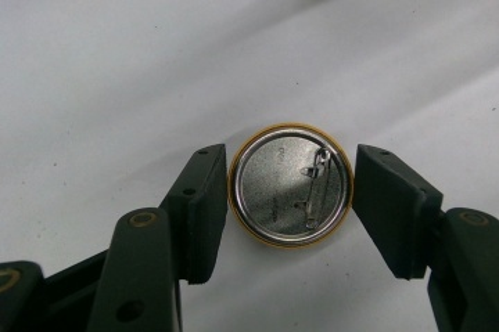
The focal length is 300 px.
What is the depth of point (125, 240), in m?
0.06
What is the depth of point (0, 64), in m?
0.12
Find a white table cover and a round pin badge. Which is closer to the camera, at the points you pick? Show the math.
White table cover: pixel (117, 68), depth: about 12.6 cm
Round pin badge: pixel (291, 184), depth: about 10.4 cm
Depths: 10.4 < 12.6
Closer: round pin badge
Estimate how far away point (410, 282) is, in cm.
12.3
